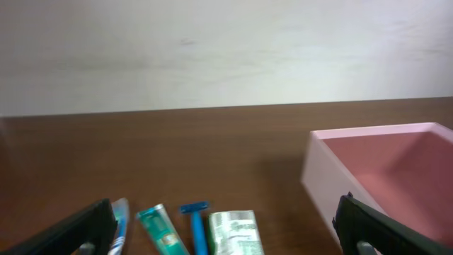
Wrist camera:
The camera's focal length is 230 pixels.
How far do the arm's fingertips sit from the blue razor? 9.2 in.
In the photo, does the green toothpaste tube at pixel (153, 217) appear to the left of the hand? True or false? True.
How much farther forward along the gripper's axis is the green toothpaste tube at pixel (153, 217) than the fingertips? 5.7 in.
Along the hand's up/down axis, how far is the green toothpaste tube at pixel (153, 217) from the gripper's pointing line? Down: 6.4 in.
